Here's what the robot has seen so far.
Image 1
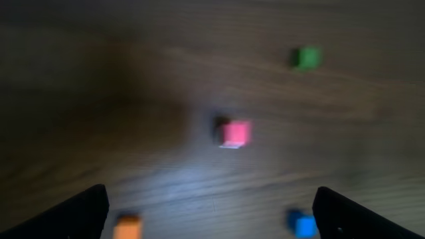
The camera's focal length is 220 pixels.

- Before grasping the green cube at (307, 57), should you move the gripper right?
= yep
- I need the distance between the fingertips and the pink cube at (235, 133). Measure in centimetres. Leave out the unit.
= 17.1
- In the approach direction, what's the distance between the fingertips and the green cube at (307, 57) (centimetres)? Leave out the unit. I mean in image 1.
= 25.4
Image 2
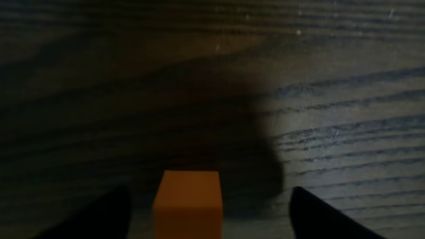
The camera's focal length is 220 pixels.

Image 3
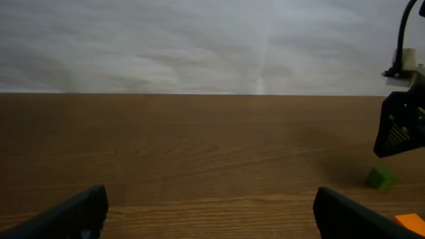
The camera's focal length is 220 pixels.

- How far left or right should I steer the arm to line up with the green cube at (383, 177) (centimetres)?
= right 27.8
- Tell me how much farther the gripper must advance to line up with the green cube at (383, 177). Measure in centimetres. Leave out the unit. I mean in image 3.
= 20.5
